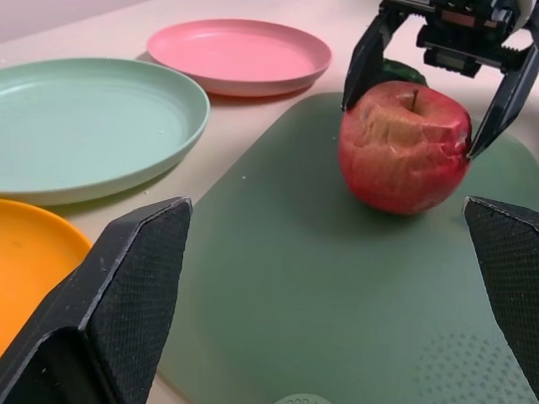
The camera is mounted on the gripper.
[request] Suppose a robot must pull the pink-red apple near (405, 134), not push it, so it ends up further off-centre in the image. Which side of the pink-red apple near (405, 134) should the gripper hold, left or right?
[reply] right
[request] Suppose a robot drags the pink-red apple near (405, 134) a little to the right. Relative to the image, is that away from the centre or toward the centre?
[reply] away from the centre
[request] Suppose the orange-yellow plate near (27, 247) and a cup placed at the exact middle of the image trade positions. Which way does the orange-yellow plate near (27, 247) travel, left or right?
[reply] right
